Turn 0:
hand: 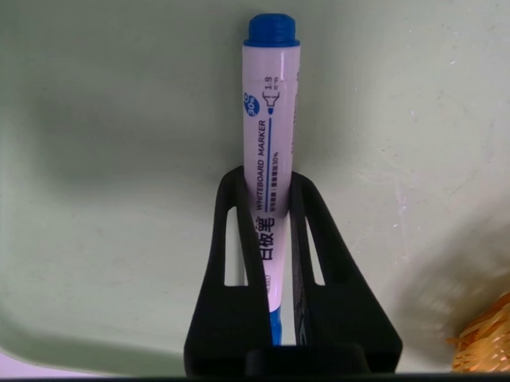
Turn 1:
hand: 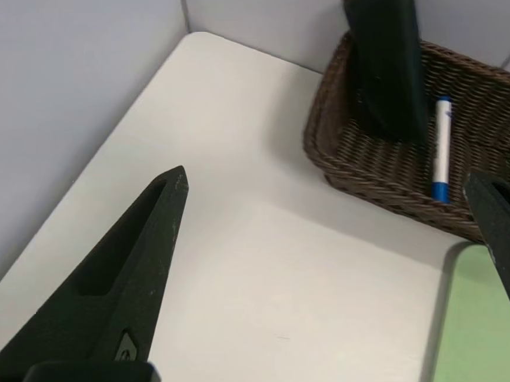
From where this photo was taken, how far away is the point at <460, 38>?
15.4 in

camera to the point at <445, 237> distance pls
16.4 in

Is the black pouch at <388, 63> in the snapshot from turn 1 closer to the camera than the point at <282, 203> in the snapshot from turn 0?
no

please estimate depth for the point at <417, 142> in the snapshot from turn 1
16.3 in

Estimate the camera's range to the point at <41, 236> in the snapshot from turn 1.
16.6 in

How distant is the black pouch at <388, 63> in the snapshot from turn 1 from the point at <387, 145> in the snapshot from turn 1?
4.8 in

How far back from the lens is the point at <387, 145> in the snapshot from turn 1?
18.5 in

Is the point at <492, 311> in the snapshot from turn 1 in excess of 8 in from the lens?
yes

